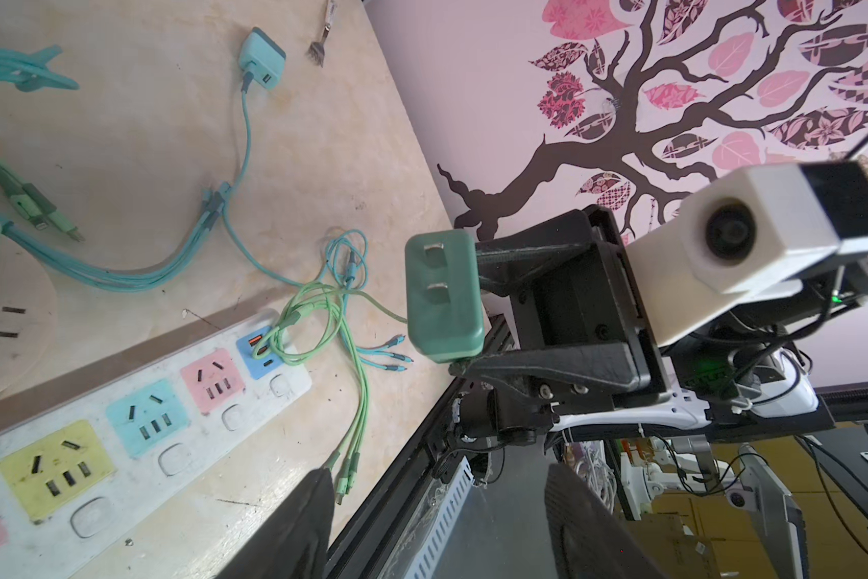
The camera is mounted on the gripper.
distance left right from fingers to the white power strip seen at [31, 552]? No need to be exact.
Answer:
198 millimetres to the left
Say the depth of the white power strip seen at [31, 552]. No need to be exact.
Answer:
168 millimetres
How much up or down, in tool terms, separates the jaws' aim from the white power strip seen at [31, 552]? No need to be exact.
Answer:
95 millimetres down
